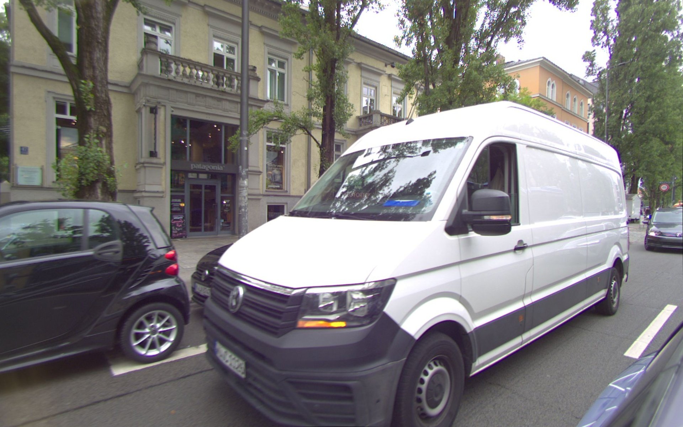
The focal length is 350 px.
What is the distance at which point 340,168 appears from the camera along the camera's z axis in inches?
158

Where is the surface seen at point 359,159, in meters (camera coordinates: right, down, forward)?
(0.26, -0.55, 4.04)

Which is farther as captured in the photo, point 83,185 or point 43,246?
point 83,185

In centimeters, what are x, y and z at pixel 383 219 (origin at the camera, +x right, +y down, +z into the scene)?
(32, 6, 241)

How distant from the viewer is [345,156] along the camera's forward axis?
12.7ft

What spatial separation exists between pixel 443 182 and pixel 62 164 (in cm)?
813

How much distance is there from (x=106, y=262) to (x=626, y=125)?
42906 mm

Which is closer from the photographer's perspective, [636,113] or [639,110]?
[636,113]

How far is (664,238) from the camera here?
12.9m

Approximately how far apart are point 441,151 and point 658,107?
41098mm

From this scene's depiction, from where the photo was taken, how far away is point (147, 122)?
12503mm

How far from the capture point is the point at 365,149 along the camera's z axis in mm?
3668

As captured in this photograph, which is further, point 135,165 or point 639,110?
point 639,110

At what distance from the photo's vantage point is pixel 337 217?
8.89ft

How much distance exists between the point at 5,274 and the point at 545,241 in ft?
15.2

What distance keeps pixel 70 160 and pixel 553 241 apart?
8.61 m

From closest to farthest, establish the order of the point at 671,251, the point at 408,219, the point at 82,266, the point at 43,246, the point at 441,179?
1. the point at 408,219
2. the point at 441,179
3. the point at 82,266
4. the point at 43,246
5. the point at 671,251

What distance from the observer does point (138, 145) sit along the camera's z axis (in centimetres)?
1374

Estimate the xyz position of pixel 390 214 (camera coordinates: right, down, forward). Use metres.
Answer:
(0.36, 0.03, 2.38)

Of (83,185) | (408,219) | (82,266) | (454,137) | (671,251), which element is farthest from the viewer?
(671,251)

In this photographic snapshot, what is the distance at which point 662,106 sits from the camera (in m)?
31.4

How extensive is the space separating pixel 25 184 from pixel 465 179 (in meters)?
14.6

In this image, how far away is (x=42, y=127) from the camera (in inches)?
472
